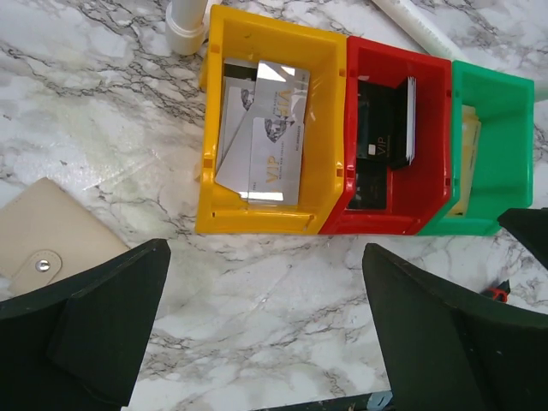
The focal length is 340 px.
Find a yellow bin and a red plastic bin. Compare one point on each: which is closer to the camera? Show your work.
Yellow bin: at (241, 34), depth ~ 27.9 cm
Red plastic bin: at (419, 187), depth ~ 35.8 cm
Depths: 27.9 < 35.8
Closer: yellow bin
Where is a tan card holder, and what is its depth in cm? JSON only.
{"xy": [52, 239], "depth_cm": 27.8}
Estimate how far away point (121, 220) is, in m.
0.305
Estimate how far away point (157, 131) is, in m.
0.315
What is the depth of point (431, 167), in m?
0.343
